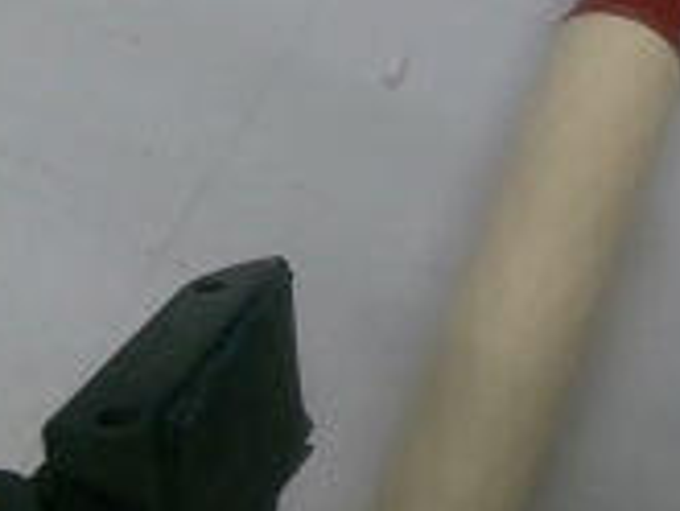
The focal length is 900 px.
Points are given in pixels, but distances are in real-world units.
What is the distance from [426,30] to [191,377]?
11.0 cm

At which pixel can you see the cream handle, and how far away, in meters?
(513, 393), 0.129 meters

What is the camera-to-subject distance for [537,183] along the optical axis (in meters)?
0.14

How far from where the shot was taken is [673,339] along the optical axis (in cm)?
14.0

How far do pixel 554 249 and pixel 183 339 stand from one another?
69 millimetres

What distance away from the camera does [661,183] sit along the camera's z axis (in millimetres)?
152

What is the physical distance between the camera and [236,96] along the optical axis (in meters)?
0.17

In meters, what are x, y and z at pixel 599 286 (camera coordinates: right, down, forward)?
(0.041, 0.005, 0.136)

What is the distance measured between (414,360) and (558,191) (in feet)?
0.12

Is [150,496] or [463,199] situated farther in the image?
[463,199]

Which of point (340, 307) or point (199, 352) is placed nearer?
point (199, 352)

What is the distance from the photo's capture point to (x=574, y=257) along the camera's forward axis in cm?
13.5

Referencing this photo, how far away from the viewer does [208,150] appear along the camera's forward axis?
0.16 m

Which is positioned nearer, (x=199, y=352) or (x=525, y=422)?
(x=199, y=352)

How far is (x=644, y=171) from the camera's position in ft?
0.47

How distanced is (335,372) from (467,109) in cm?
5.5

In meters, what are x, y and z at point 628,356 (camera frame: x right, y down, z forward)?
(0.047, 0.016, 0.139)

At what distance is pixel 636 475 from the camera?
131mm
